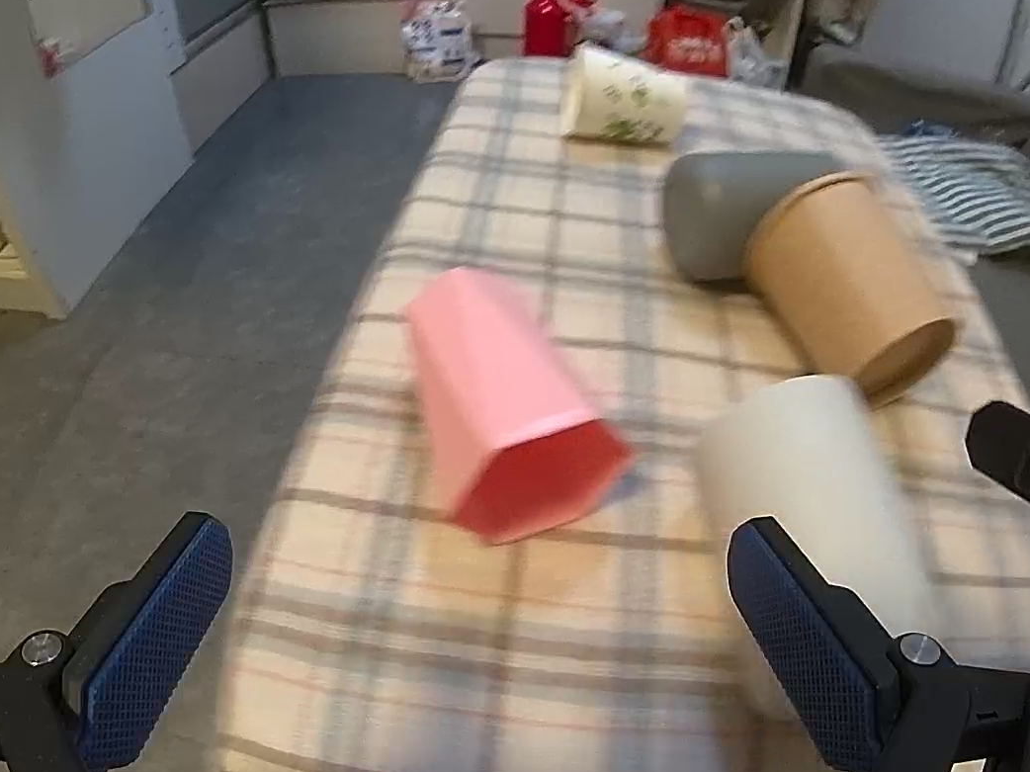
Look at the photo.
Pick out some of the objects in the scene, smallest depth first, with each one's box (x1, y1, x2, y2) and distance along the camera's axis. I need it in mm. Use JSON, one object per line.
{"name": "white cylindrical container", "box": [696, 376, 937, 721], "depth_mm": 168}
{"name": "pink hexagonal cup", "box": [404, 268, 633, 544], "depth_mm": 181}
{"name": "brown paper cup", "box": [745, 173, 957, 406], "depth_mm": 237}
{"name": "white cylindrical container", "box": [561, 45, 688, 143], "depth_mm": 389}
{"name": "red bag", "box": [645, 6, 729, 78], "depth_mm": 1554}

